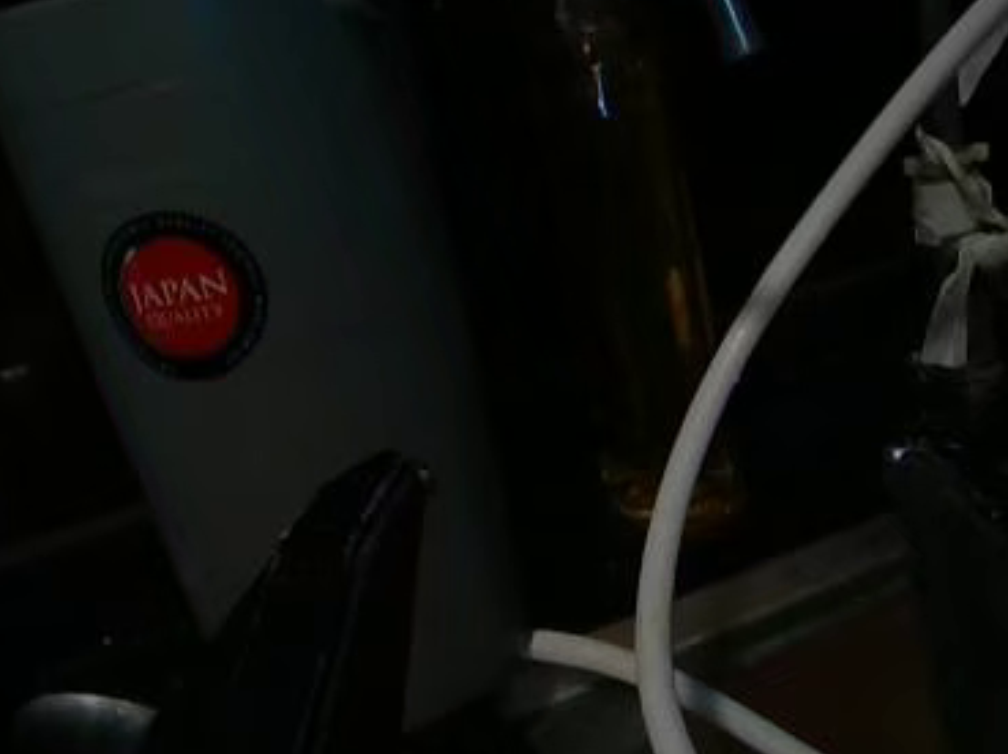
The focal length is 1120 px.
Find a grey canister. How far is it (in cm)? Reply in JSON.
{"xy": [263, 315], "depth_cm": 29.8}
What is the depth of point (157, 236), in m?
0.287
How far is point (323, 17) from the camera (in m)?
0.290
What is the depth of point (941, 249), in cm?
48.3
